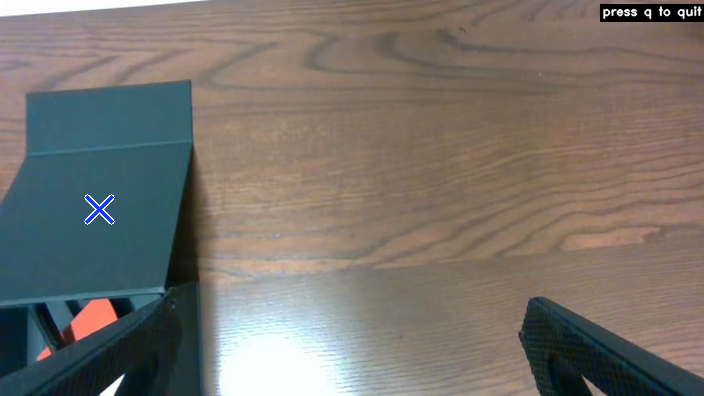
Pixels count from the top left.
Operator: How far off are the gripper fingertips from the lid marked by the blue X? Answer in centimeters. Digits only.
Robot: 39.5
